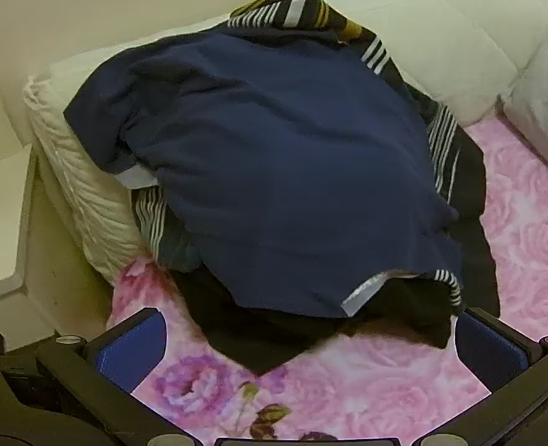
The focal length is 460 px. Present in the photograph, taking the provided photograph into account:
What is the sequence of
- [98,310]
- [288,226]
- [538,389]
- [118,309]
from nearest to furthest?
[538,389], [288,226], [118,309], [98,310]

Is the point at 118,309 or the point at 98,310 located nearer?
the point at 118,309

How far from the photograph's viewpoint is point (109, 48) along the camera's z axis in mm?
619

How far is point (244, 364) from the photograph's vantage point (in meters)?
0.539

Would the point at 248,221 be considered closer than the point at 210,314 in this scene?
Yes

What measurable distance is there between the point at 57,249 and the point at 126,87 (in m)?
0.332

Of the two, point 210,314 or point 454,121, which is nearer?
point 210,314

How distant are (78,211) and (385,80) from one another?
534mm

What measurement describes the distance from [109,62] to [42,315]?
0.362 meters

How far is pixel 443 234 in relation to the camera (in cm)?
56.0

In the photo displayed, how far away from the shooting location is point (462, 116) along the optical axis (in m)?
0.747

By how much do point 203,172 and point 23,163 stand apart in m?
0.427

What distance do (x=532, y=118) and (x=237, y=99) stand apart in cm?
50.7

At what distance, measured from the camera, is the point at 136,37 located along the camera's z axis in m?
0.680

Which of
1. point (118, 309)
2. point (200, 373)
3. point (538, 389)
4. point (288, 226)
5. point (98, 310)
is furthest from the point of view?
point (98, 310)

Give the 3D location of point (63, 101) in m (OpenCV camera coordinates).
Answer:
(-0.303, -0.168, 0.588)

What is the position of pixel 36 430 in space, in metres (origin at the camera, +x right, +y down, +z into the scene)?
(-0.035, 0.031, 0.056)

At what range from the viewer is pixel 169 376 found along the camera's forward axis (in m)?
0.544

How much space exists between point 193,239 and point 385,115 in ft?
0.913

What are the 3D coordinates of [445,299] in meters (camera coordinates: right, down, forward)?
(0.199, 0.091, 0.506)

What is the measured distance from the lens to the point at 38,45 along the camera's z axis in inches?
24.88

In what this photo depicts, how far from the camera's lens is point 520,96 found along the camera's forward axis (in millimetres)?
689

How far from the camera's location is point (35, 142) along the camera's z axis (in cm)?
72.4
